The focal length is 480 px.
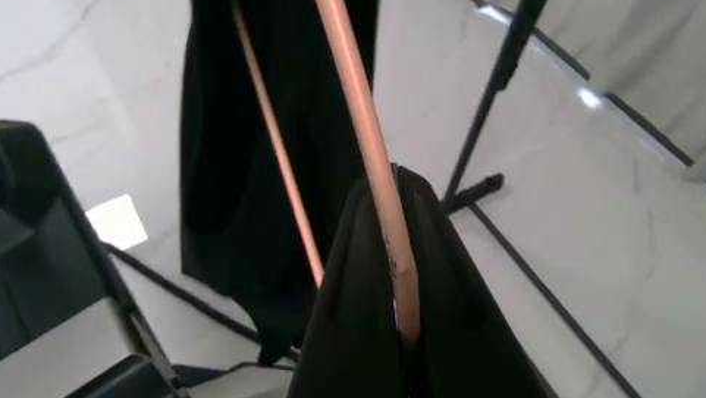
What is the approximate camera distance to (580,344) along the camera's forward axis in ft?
3.70

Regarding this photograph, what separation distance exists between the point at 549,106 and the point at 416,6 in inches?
24.01

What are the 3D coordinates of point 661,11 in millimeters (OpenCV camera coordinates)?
(867, -528, 1327)

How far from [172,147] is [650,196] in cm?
136.8

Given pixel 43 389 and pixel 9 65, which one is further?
pixel 9 65

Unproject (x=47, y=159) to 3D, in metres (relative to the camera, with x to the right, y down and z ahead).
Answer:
(-0.264, -0.034, 0.404)

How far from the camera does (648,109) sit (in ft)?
4.85

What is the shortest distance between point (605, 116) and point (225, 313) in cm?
129.1

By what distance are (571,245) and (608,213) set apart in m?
0.17

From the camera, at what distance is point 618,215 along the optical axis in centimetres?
132.8

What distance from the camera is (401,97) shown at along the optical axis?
4.929 ft

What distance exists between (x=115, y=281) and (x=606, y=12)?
1.58m

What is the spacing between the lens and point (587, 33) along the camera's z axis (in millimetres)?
1531

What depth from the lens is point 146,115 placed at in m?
1.37

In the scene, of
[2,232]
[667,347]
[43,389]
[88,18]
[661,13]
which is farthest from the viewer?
[88,18]

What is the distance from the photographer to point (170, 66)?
147.2 centimetres

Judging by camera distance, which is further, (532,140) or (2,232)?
(532,140)

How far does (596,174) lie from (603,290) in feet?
1.20

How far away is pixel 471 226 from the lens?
1.27 metres

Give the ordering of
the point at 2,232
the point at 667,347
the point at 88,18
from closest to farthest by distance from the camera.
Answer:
the point at 2,232
the point at 667,347
the point at 88,18

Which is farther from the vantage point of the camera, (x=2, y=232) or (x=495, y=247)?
(x=495, y=247)

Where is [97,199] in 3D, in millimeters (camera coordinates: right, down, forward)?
(-667, 0, 1224)

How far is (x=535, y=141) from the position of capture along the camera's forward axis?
1.45 metres
